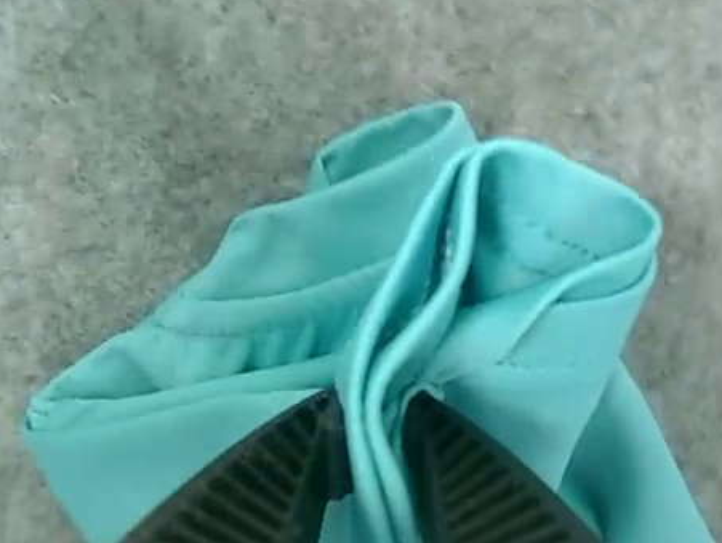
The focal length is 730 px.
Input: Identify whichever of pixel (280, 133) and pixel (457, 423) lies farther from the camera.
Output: pixel (280, 133)
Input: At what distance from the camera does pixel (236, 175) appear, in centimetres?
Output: 17.8
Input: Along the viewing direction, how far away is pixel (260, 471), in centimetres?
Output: 10.7
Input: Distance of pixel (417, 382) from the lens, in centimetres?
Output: 13.2
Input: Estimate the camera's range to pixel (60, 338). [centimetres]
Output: 17.4
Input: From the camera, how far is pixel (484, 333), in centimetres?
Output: 13.1
